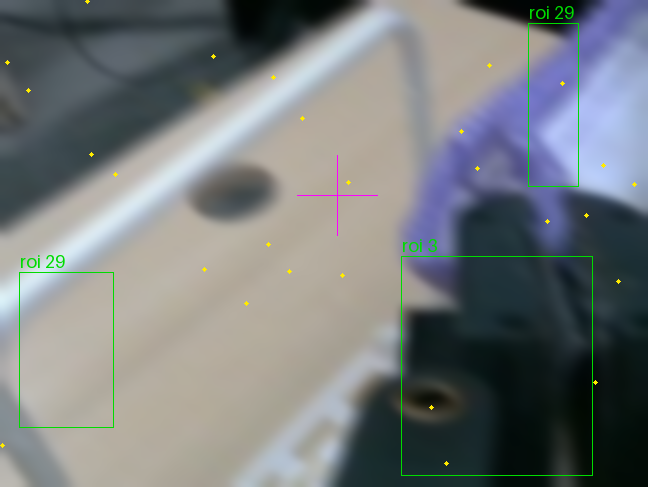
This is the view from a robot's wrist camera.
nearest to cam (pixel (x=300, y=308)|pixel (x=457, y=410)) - pixel (x=457, y=410)
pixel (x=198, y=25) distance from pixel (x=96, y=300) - 156.8 cm
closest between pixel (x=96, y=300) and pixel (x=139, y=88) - pixel (x=96, y=300)
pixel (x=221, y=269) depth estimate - 46.5 cm
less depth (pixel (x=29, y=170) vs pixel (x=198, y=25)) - pixel (x=29, y=170)
